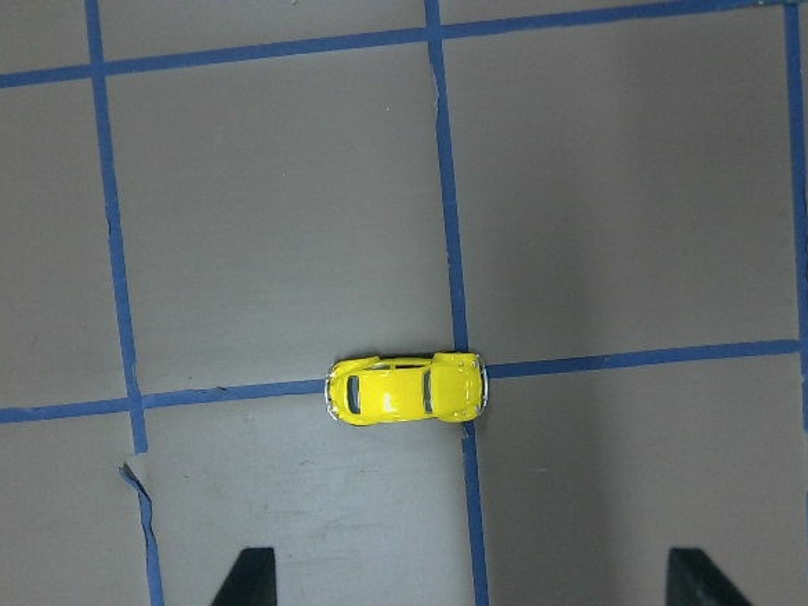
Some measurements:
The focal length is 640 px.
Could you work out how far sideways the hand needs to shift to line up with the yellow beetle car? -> Maybe 4.2 centimeters left.
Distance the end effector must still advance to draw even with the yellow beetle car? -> 26.4 centimeters in the pointing direction.
